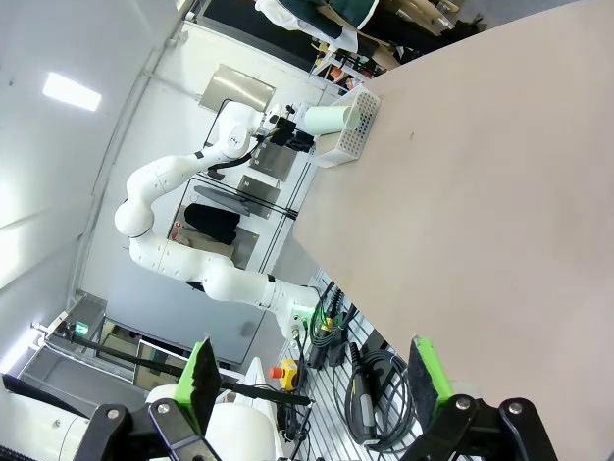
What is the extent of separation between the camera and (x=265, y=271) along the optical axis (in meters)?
4.50

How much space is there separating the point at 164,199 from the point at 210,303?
4.514 feet

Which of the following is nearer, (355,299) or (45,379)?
(355,299)

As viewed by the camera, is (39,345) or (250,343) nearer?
(39,345)

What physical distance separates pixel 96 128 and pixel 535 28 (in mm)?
3772

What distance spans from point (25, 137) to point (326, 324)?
2557mm

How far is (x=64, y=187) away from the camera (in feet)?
9.51

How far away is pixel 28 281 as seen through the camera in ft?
8.81

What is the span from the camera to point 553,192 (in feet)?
1.10

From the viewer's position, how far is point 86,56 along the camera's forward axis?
2.36m

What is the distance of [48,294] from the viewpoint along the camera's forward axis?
10.442 feet

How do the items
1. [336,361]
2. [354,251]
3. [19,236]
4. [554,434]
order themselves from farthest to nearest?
[19,236], [336,361], [354,251], [554,434]

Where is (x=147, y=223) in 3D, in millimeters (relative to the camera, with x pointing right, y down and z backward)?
(-464, -23, -968)

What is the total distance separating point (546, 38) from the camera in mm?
393

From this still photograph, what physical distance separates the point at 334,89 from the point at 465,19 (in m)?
2.16

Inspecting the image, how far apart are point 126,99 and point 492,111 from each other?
406.4cm

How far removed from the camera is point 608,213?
259mm

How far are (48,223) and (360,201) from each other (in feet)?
10.58

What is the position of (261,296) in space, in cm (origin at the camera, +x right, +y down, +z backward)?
(-14.1, 20.4, -107.9)

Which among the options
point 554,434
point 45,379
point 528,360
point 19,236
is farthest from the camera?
point 45,379

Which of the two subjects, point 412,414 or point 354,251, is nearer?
point 412,414

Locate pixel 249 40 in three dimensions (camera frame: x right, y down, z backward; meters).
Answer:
(-0.714, -2.372, -3.981)

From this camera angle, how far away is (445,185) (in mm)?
540
